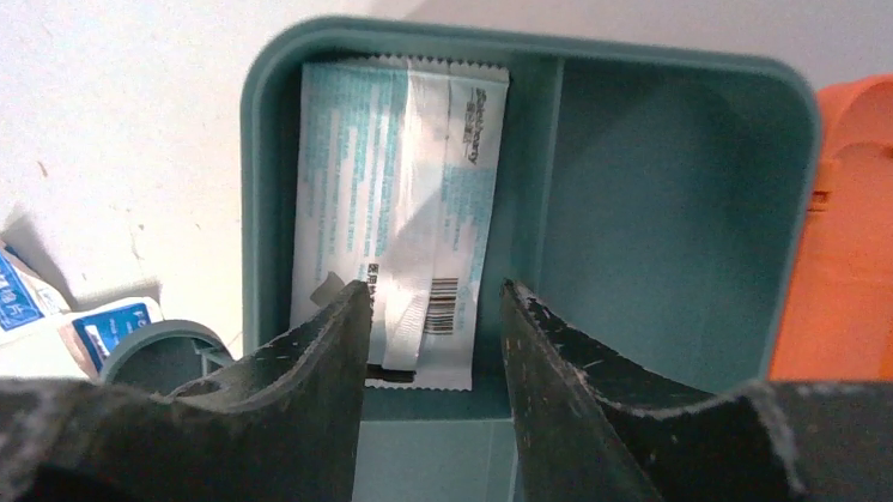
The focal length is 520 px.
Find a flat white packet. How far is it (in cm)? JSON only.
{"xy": [398, 180], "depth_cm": 14.2}
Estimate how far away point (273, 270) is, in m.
0.138
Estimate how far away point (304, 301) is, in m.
0.151
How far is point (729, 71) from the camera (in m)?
0.136
